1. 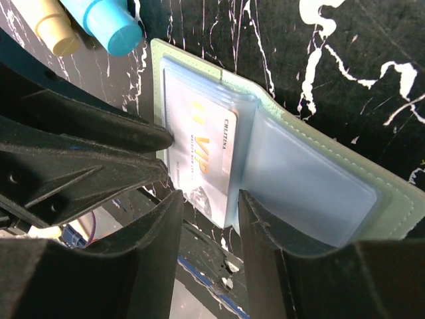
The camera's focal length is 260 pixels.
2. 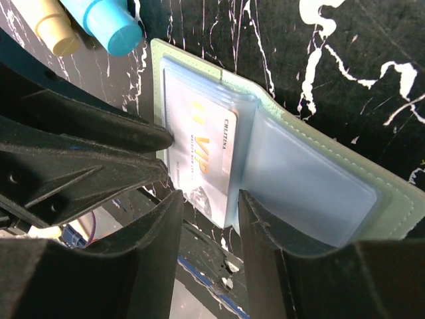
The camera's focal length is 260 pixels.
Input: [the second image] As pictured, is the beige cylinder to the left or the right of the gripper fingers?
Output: left
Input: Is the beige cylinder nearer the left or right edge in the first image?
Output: left
